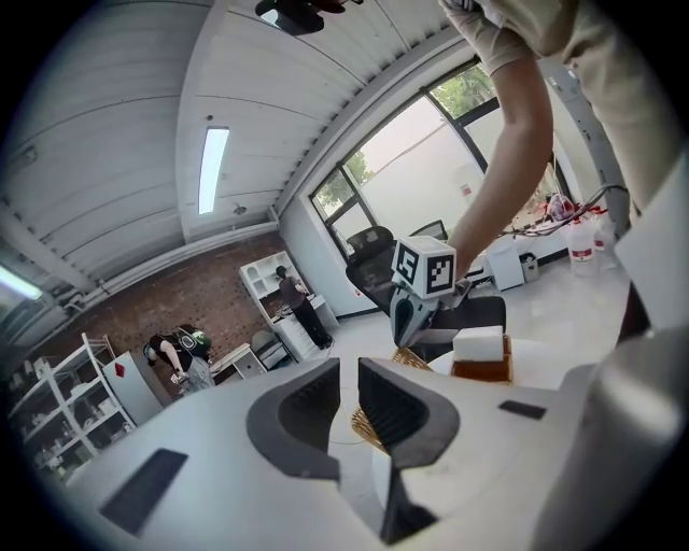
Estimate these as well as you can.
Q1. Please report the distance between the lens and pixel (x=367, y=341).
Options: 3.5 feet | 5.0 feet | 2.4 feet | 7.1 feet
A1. 7.1 feet

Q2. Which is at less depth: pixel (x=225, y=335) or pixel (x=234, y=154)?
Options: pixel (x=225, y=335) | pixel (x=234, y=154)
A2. pixel (x=234, y=154)

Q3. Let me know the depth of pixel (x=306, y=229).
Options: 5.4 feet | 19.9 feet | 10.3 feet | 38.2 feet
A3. 10.3 feet

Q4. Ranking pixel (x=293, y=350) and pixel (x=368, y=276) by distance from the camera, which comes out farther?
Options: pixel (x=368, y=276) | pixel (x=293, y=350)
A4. pixel (x=293, y=350)

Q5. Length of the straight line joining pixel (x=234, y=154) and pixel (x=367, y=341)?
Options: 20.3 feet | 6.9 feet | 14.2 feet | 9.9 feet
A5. 9.9 feet

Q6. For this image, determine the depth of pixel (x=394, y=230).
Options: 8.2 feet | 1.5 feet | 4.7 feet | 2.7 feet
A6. 8.2 feet

